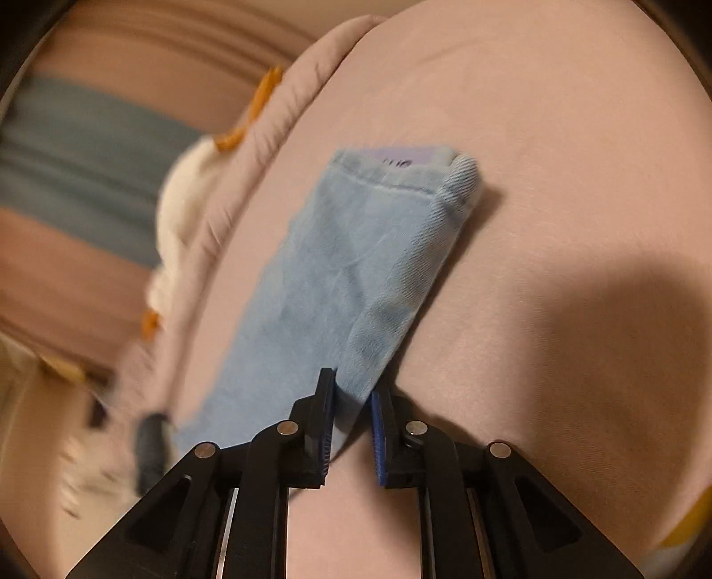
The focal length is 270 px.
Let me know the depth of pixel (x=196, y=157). 22.7 inches
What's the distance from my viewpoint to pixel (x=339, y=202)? 7.1 inches
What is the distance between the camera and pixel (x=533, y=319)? 3.0 inches
